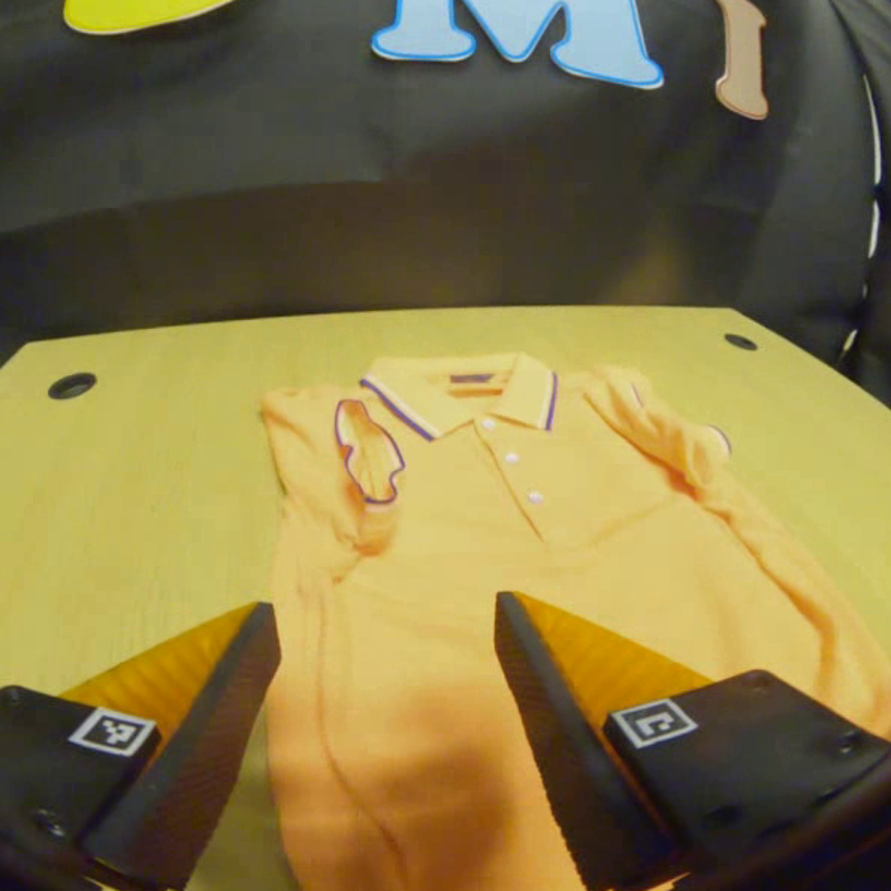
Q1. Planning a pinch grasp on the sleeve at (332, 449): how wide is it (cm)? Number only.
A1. 8.6

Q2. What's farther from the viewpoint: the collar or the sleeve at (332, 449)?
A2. collar

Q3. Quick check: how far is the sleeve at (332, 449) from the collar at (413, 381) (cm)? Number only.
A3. 12.6

